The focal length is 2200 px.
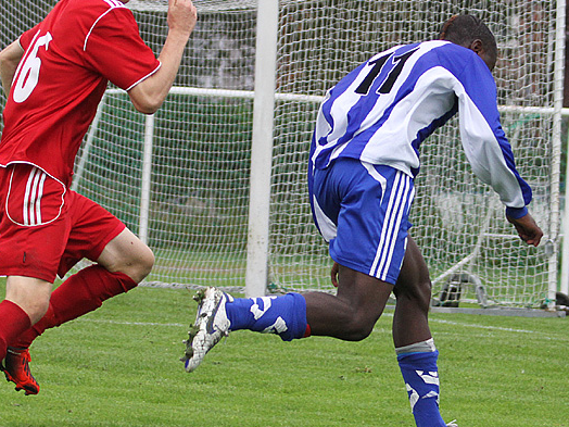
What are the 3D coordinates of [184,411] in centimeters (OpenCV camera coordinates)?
(-45, 88, 986)

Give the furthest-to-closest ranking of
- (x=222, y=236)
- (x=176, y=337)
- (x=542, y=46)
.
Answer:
(x=222, y=236), (x=542, y=46), (x=176, y=337)

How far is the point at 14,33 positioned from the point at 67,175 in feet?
48.6

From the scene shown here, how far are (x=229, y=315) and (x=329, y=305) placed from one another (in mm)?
436

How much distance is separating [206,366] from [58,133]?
4800 millimetres

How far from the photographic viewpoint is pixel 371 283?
7850mm

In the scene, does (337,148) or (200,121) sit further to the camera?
(200,121)

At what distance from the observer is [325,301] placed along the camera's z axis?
7768 millimetres

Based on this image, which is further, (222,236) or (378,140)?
(222,236)

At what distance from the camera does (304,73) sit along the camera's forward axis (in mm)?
21821

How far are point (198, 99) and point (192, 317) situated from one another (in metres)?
8.13

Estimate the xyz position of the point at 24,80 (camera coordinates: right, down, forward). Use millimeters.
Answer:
(-949, -483, 8035)

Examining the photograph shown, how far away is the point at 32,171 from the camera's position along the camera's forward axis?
7.81m

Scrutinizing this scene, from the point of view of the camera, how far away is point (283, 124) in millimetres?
22100

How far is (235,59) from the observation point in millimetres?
28077

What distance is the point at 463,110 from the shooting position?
8.20 meters

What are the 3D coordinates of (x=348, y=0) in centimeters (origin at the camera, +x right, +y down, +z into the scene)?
(62, -207, 2135)

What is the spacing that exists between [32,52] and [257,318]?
1.37 m

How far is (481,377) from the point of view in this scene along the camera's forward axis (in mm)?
12939

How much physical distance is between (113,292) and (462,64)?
1658 mm

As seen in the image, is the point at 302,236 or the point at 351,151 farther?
the point at 302,236

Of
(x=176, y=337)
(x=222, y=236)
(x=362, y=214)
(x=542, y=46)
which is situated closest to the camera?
(x=362, y=214)

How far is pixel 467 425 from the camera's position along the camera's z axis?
10.0 m
